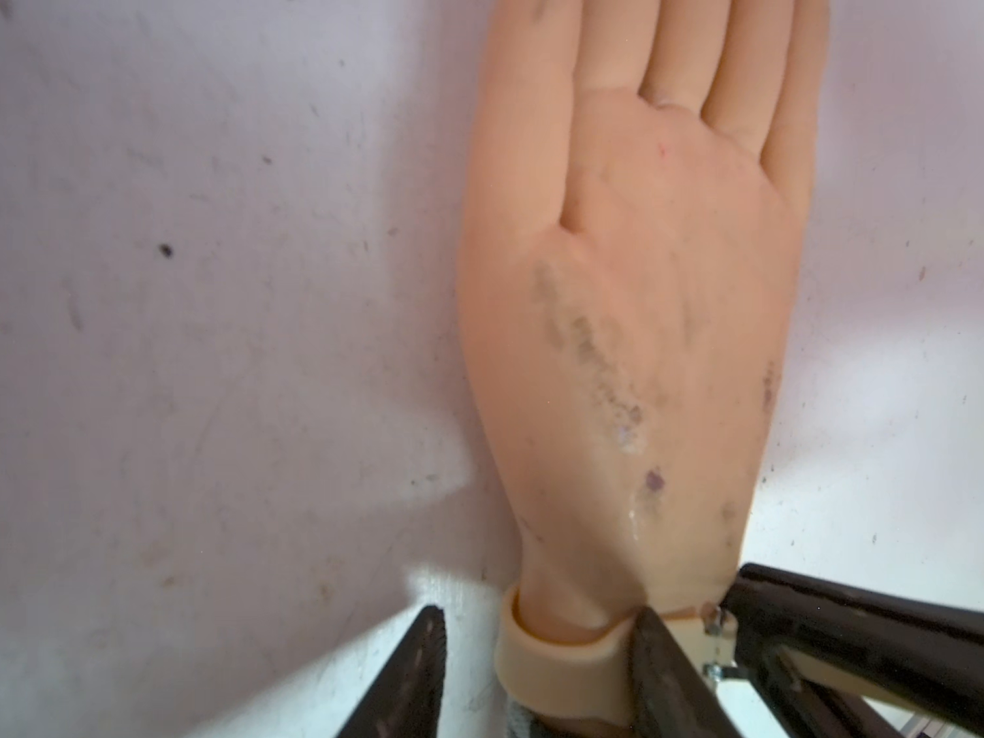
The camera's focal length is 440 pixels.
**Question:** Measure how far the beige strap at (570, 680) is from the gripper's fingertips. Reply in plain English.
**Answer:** Approximately 0.5 in.

